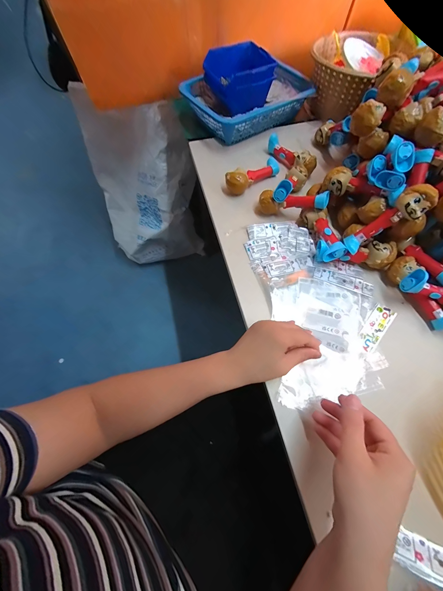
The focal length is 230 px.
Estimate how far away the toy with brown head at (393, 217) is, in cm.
35.1
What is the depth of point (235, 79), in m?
0.502
